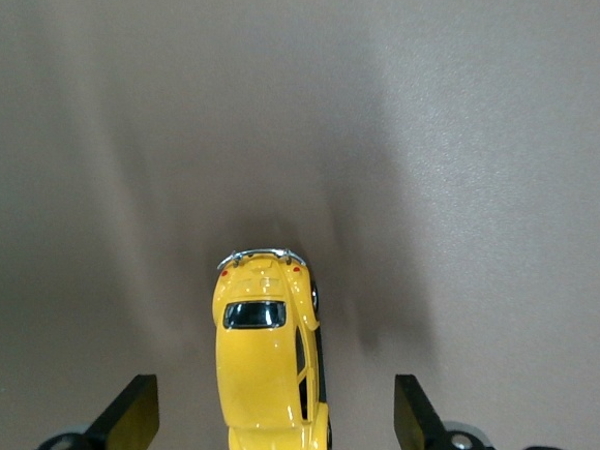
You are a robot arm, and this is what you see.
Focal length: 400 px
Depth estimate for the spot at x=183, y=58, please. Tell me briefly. Roughly 182 mm.
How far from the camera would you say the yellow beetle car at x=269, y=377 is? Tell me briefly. 161 mm, roughly.
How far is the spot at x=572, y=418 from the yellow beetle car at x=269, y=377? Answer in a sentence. I'd say 142 mm.
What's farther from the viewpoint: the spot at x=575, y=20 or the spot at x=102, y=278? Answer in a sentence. The farther one is the spot at x=102, y=278.
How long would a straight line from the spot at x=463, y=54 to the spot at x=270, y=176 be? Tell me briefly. Around 96 mm.
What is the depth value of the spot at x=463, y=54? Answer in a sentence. It's roughly 165 mm from the lens.
